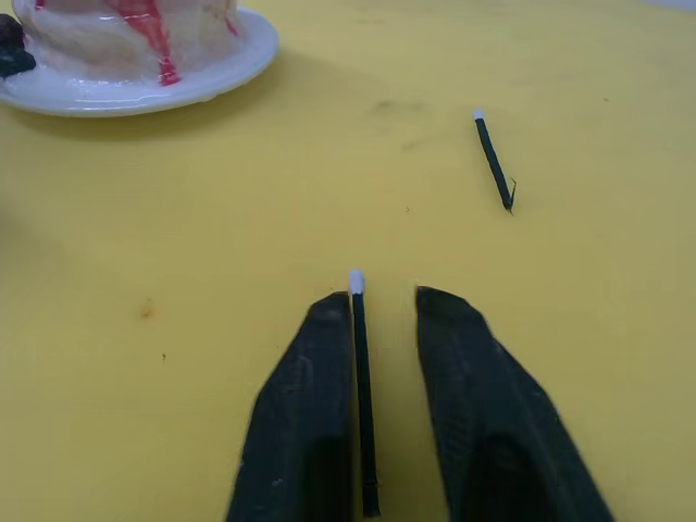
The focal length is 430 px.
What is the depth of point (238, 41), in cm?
18.1
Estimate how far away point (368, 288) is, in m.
0.108
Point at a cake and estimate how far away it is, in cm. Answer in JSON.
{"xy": [104, 40], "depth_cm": 14.9}
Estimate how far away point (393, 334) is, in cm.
9.8
